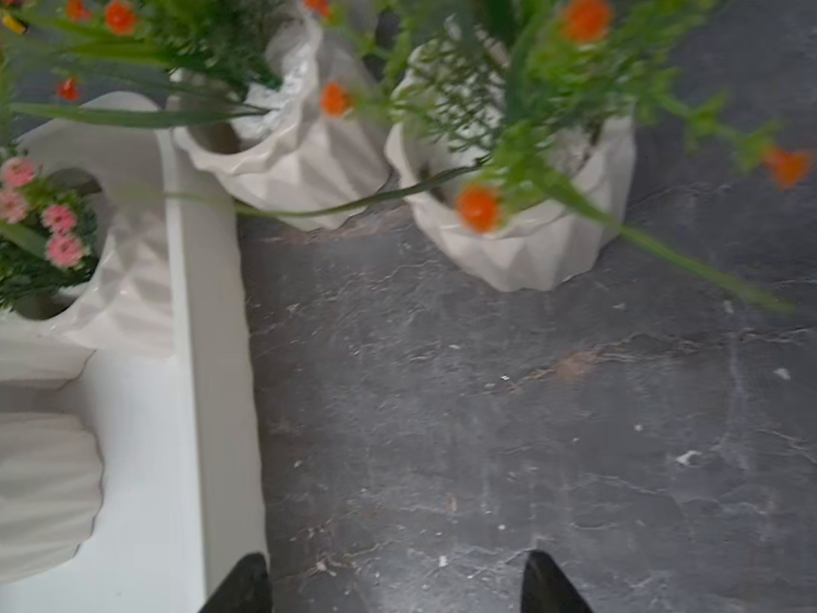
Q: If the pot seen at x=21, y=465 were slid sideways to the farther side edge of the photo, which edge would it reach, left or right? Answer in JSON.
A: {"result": "right"}
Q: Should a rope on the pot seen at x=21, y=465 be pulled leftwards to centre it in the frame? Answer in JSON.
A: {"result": "no"}
